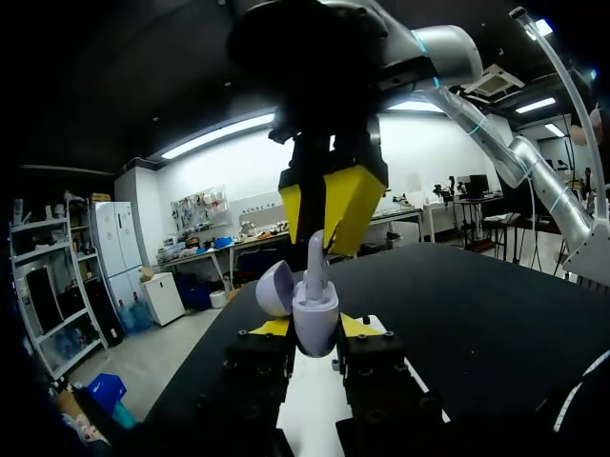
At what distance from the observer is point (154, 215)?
107.46 inches

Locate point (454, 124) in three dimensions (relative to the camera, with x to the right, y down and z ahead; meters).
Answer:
(2.861, -2.445, 3.015)

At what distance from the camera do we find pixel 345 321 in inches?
3.74

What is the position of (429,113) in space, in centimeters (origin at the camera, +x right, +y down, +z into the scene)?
(220.1, -251.2, 298.4)

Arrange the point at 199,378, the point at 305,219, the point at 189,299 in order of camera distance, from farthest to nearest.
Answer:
the point at 189,299 → the point at 199,378 → the point at 305,219

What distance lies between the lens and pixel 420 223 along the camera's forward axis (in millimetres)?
2316

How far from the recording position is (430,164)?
3046mm

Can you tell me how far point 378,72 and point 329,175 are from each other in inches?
2.71

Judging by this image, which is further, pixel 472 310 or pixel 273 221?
pixel 273 221

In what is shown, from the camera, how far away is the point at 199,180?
9.639ft

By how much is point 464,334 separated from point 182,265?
362.5 centimetres

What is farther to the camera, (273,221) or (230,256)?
(273,221)

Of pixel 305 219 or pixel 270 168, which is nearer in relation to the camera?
pixel 305 219

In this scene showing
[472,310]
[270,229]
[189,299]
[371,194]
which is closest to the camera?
[371,194]

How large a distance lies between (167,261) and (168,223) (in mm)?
895

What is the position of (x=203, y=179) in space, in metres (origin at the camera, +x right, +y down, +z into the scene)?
(-1.983, -1.034, 2.942)

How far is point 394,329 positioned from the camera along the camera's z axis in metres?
0.260

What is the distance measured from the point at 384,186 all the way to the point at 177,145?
343.8 centimetres

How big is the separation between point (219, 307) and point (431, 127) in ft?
15.378

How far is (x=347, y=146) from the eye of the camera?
8.7cm

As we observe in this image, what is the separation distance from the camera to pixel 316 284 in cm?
9.2

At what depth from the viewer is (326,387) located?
6.86 inches

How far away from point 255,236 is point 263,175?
1009mm
